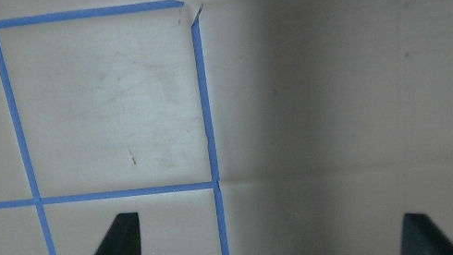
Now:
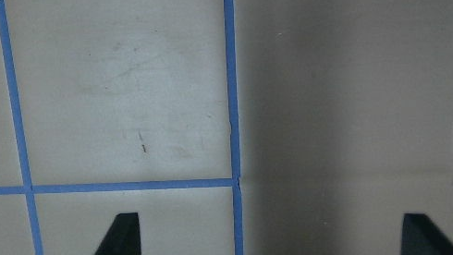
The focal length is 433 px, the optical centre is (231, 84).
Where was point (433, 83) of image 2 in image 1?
[379, 92]
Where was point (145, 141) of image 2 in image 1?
[134, 155]
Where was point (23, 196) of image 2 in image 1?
[34, 207]
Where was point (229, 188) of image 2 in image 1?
[211, 189]
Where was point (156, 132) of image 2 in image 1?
[143, 147]
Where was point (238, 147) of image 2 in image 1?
[214, 155]
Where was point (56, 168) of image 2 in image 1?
[60, 182]
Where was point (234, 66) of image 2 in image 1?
[205, 87]
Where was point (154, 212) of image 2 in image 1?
[148, 213]
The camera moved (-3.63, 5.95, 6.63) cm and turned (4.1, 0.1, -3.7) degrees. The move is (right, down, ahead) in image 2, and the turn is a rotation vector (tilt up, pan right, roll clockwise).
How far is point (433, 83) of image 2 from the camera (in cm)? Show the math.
In image 1: (379, 92)
Lens distortion: small
Corrected for the turn = (379, 92) rotated by (-4.1, -0.1, 3.7) degrees = (377, 133)
Disparity in x = 377 - 433 = -56 px
Pixels from centre = 377 - 231 = 146 px
Depth = (focal length * move right - pixels from centre * move ahead) / disparity = (433 * (-3.63) - 146 * 6.63) / (-56) = (-1571.79 - 967.98) / (-56) = -2539.77 / (-56) = 45.4 cm
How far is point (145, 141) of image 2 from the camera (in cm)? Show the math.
In image 1: (134, 155)
Lens distortion: small
Corrected for the turn = (134, 155) rotated by (-4.1, -0.1, 3.7) degrees = (126, 181)
Disparity in y = 181 - 141 = 40 px
Pixels from centre = 181 - 84 = 97 px
Depth = (focal length * move down - pixels from centre * move ahead) / disparity = (433 * 5.95 - 97 * 6.63) / 40 = (2576.35 - 643.11) / 40 = 1933.24 / 40 = 48.3 cm
